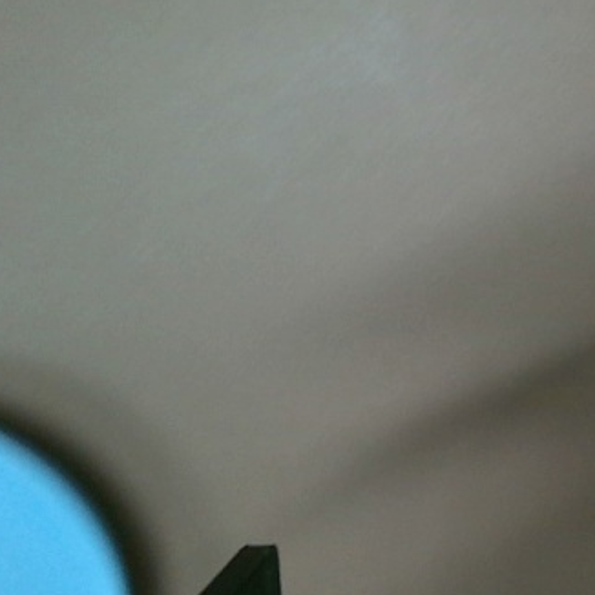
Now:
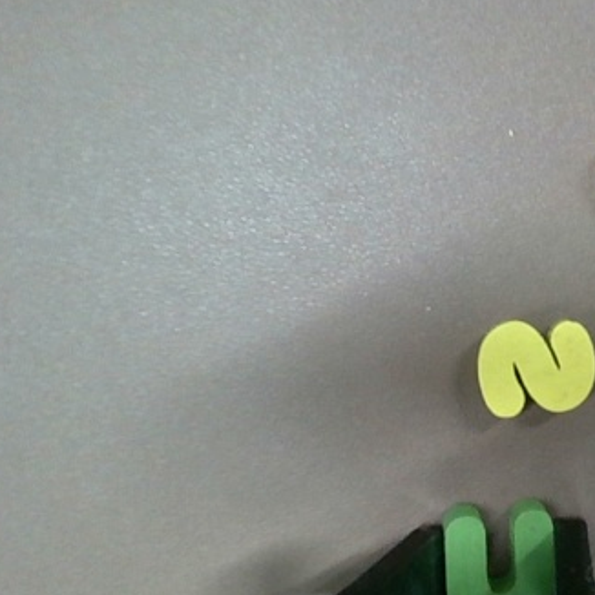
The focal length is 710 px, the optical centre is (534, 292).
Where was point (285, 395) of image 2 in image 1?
out of view
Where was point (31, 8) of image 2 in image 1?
[573, 59]
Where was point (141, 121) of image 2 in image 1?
out of view
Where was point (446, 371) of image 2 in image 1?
out of view
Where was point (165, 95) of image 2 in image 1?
out of view
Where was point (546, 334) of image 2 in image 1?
out of view
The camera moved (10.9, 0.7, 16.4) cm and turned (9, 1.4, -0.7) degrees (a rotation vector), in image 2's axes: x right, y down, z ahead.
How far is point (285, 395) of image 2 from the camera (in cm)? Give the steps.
Match in image 1: out of view, so can't triangulate
Estimated depth ≈ 14.7 cm
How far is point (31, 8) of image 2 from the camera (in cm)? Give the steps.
Match in image 1: (573, 59)
Lens distortion: too large to triangulate
Estimated depth ≈ 13.9 cm
